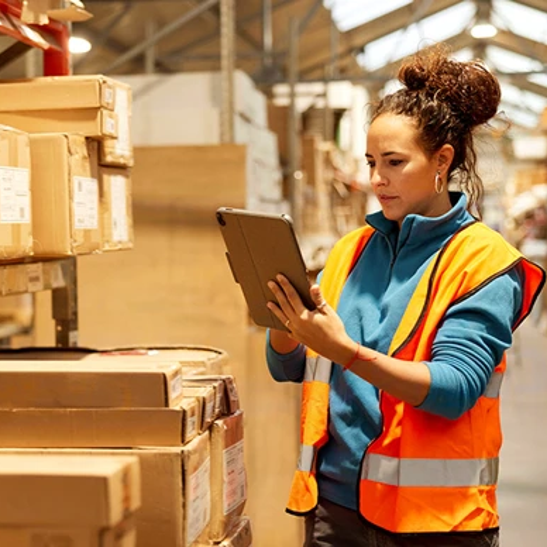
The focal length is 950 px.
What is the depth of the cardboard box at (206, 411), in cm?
171.5
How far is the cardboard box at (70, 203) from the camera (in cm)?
199.9
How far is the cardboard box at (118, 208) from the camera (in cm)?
231.4
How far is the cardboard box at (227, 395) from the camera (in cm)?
186.2
